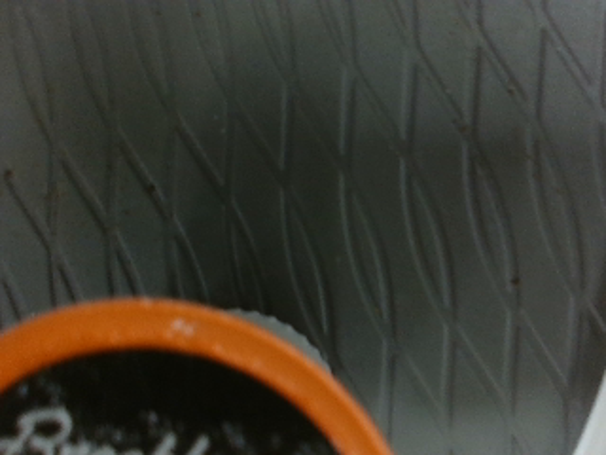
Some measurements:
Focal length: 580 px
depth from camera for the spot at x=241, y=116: 9.3 cm.
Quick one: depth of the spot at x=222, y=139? 9.3 cm.
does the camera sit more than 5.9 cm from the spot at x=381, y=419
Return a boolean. True
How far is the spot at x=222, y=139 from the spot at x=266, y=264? 2.1 cm.
